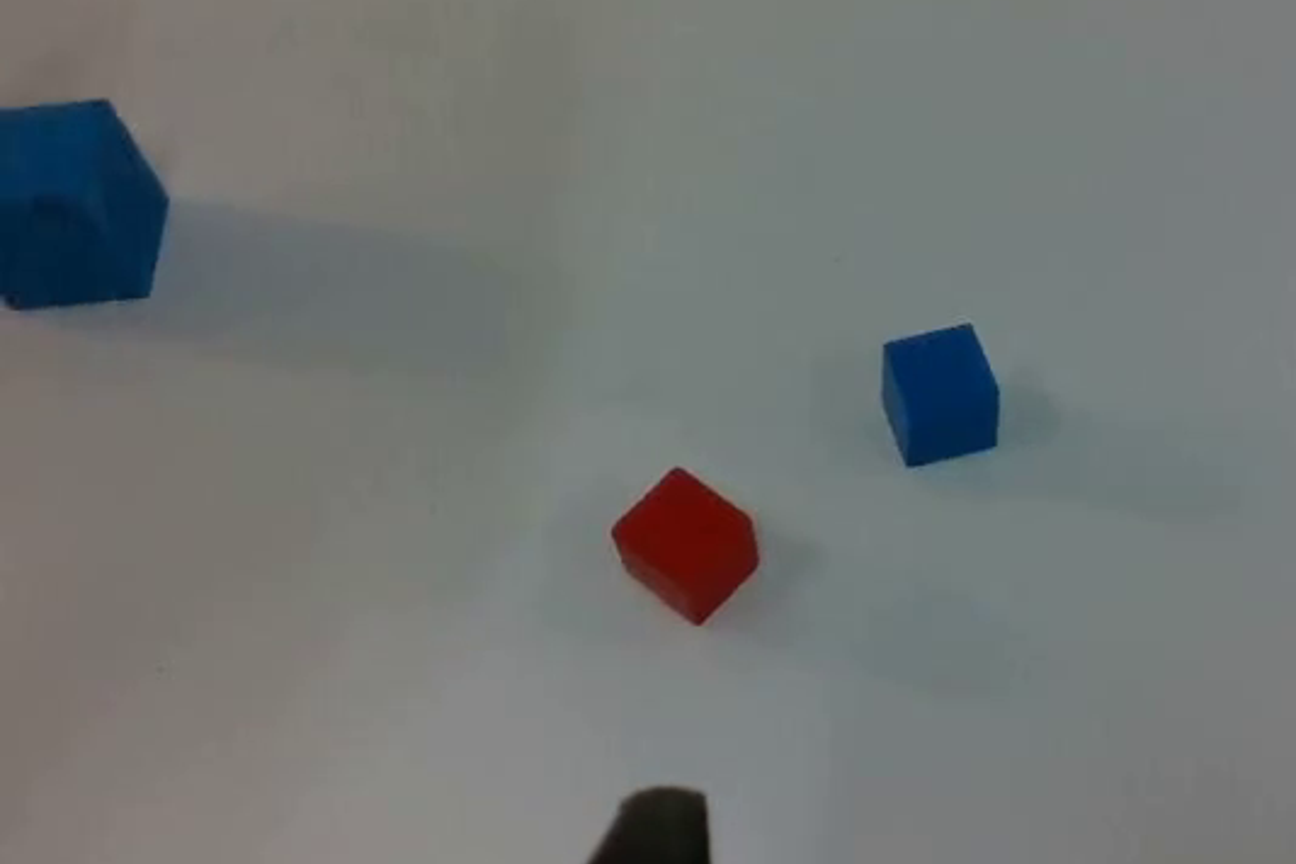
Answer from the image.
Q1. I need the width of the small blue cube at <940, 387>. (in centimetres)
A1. 3.4 centimetres

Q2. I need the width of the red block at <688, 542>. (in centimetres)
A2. 3.8 centimetres

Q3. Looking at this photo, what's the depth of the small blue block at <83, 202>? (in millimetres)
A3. 486 millimetres

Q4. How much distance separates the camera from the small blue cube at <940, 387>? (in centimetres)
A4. 44.1 centimetres

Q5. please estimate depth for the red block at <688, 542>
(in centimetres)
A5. 42.1 centimetres

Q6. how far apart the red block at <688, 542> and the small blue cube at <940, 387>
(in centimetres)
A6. 8.9 centimetres

